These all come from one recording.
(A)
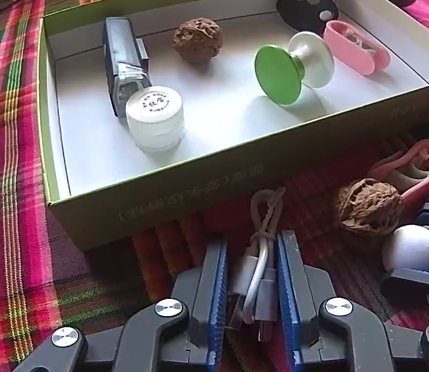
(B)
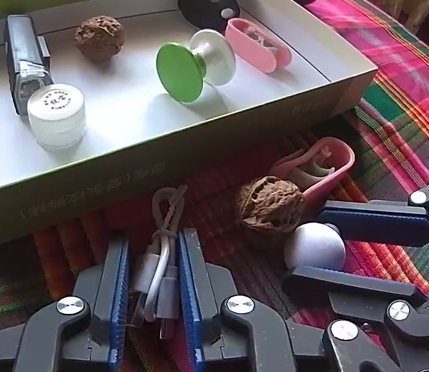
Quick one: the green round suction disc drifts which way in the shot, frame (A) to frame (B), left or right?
left

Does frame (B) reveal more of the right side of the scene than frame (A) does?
yes

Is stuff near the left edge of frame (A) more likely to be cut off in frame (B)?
yes

